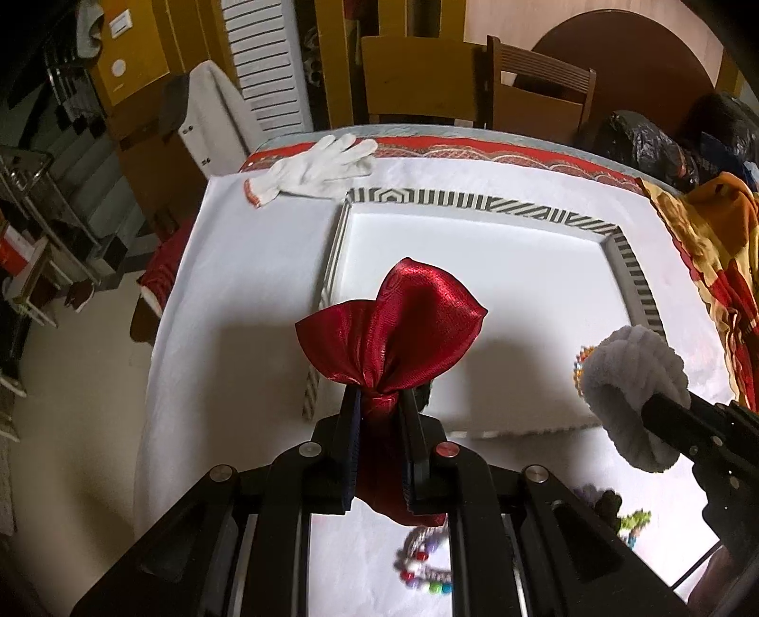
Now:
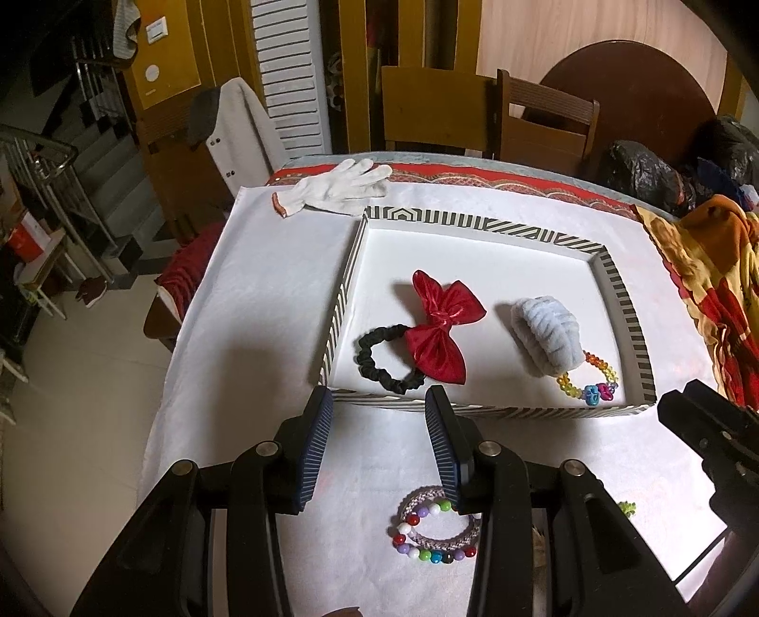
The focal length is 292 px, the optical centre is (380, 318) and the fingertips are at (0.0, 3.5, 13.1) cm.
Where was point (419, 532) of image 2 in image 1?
[428, 565]
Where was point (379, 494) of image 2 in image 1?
[383, 528]
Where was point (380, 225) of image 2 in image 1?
[366, 209]
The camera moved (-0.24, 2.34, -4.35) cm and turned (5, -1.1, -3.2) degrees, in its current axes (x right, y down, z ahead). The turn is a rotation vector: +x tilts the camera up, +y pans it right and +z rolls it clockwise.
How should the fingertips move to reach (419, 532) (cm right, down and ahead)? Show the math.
Match in image 1: (428, 565)
Lens distortion: too large to triangulate
Depth ≈ 17.9 cm
Right of the camera ≈ 3.0 cm
Down from the camera ≈ 16.5 cm
Offset = (right, down, depth) - fingertips = (3.0, 16.5, 17.9) - (0.0, 3.5, 13.1) = (3.0, 13.0, 4.8) cm
If I closed now, would that point be between the fingertips? no
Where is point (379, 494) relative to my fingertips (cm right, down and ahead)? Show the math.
Match in image 1: (383, 528)
Lens distortion: too large to triangulate
Depth ≈ 19.8 cm
Right of the camera ≈ -0.1 cm
Down from the camera ≈ 13.7 cm
Offset = (right, down, depth) - fingertips = (-0.1, 13.7, 19.8) - (0.0, 3.5, 13.1) = (-0.1, 10.2, 6.7) cm
If I closed now, would that point be between the fingertips? no
